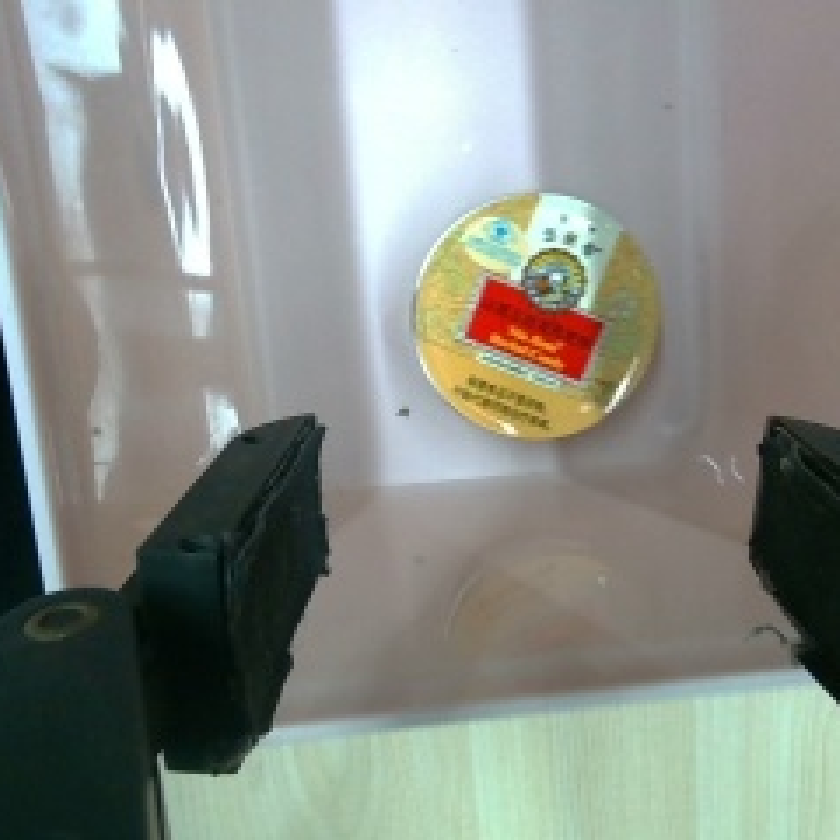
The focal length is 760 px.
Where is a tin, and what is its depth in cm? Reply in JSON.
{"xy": [537, 316], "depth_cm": 21.3}
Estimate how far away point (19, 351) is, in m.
0.107
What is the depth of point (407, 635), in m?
0.143
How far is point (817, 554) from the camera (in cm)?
8.6
